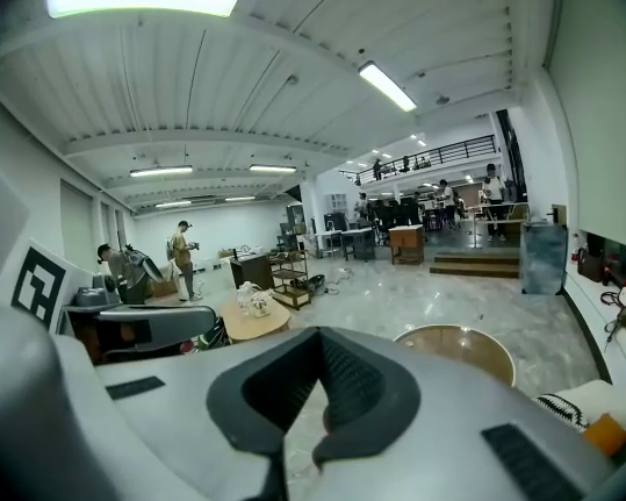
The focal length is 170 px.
quick q: point <463, 252> under 20 feet from the cam? Reply YES or NO.
YES.

How far off is point <463, 252> from point <311, 260>? Report lengths in feet. Number only.
12.2

quick q: point <336, 193> farther from cam than point <322, 293>? Reply YES or NO.
YES.

Can you tell me which is farther away, point <297, 97> or point <336, 221>?
point <336, 221>

Camera distance of point <311, 260>? Report lengths in feet. Number only.
16.5

Judging from the image, how far is point <297, 97> from point <336, 221>? Report lengths in feet. Number only.
11.6

What's the spatial distance between point <336, 193> and point <322, 293>? Report lengths in feet. Number only.
12.4

